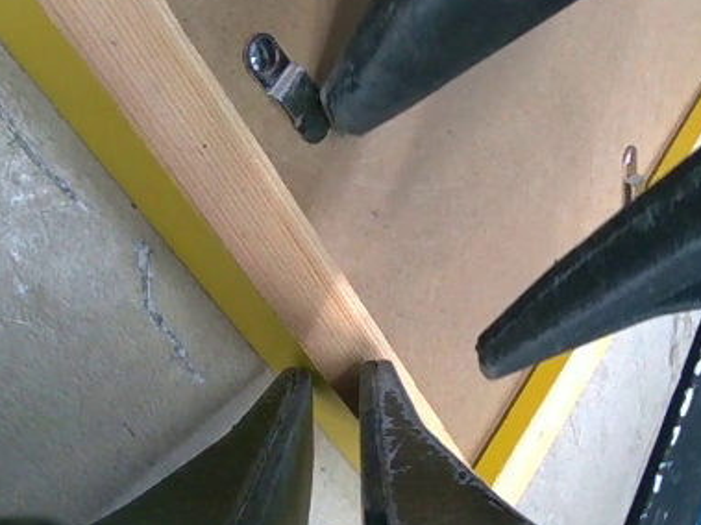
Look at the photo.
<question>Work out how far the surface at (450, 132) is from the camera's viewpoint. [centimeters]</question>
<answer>Approx. 17.1 cm</answer>
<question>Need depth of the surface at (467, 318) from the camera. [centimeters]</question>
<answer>Approx. 18.9 cm</answer>
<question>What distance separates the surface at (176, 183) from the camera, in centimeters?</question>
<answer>Approx. 11.7 cm</answer>
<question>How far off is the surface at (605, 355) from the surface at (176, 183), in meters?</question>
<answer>Approx. 0.189 m</answer>
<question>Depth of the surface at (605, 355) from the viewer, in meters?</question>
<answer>Approx. 0.264 m</answer>
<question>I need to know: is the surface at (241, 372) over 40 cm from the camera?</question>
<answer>No</answer>
